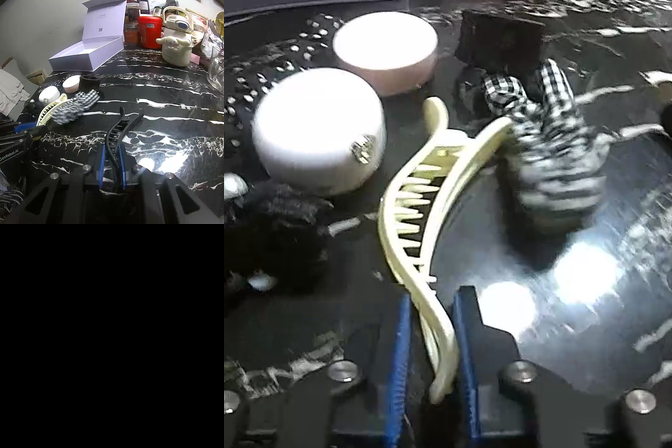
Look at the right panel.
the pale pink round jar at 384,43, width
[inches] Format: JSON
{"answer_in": 1.9}

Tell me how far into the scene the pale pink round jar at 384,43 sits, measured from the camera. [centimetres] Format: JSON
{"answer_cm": 17.5}

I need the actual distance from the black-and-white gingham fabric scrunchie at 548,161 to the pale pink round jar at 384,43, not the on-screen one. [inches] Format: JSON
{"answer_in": 3.8}

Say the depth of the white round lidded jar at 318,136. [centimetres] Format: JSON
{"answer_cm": 12.5}

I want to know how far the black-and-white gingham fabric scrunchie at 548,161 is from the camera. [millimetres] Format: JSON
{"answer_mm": 134}

